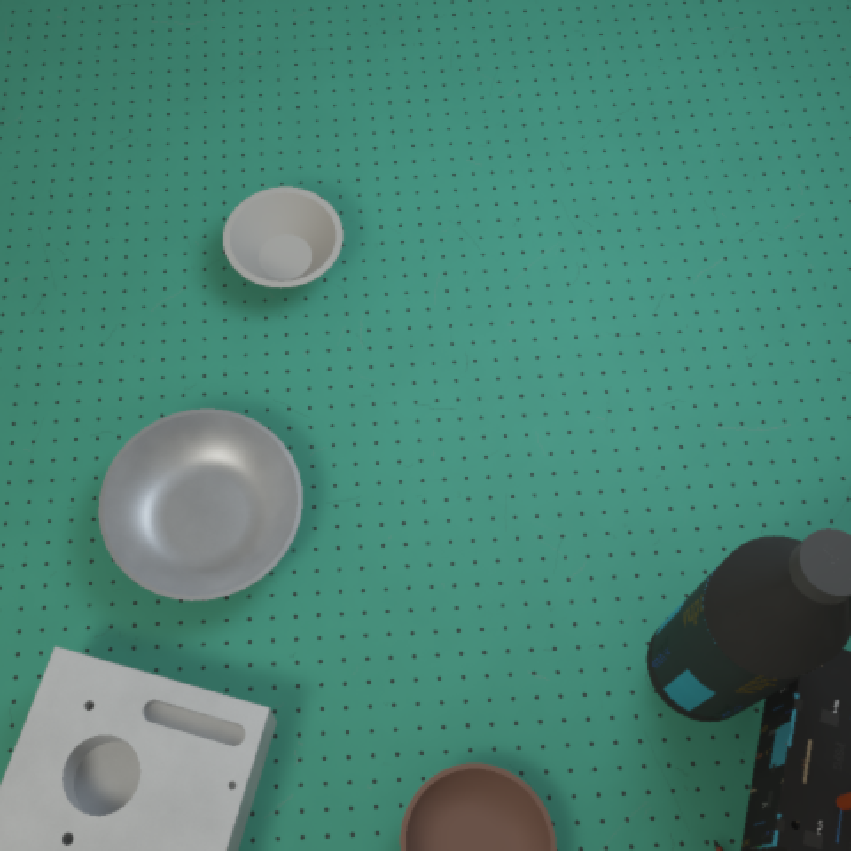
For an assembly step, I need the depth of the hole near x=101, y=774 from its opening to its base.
about 1 in

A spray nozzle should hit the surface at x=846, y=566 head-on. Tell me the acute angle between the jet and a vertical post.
about 0 degrees

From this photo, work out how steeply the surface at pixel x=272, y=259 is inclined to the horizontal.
about 1 degree

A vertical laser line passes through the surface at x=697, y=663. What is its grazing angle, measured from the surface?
about 0 degrees

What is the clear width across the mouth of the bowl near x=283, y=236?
about 3 in

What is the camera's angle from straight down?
about 25 degrees

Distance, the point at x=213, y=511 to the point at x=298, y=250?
about 8 in

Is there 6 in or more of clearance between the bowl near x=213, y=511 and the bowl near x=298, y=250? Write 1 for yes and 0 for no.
0

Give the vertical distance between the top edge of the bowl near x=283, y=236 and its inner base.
about 1 in

